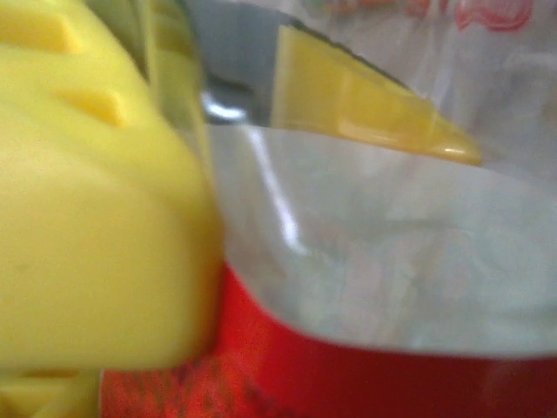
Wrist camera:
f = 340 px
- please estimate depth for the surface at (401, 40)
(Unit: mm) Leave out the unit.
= 323
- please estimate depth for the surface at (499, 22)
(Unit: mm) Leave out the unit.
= 207
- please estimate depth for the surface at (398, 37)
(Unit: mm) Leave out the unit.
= 327
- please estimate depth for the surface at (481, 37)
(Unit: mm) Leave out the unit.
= 212
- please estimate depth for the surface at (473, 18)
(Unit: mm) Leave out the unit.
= 214
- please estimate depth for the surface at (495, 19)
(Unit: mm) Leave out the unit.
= 208
